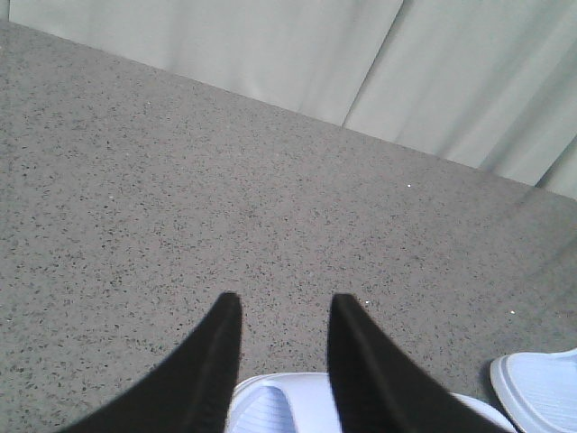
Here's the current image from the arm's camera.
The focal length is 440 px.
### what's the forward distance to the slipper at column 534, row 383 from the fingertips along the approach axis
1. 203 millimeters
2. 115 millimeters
1.

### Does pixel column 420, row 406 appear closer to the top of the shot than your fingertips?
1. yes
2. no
2.

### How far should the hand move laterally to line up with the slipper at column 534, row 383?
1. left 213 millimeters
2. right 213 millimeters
2.

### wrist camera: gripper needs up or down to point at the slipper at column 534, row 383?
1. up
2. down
2.

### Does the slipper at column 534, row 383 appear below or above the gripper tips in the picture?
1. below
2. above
1.

